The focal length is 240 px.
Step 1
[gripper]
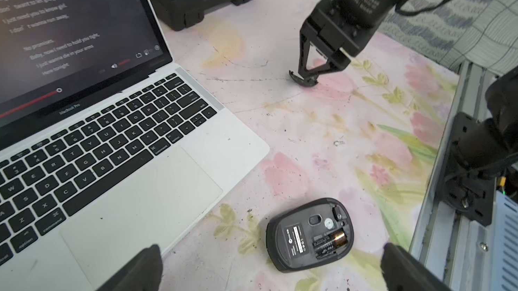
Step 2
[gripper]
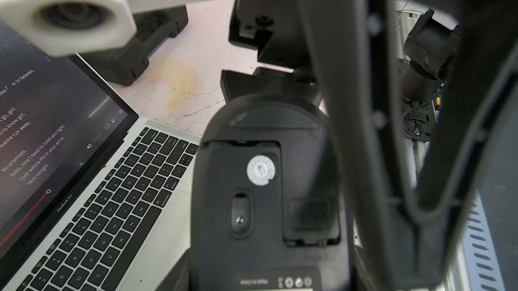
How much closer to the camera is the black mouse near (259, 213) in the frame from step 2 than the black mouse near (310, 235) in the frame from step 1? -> 16.7 cm
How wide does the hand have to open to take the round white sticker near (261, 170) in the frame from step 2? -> 1.0 cm
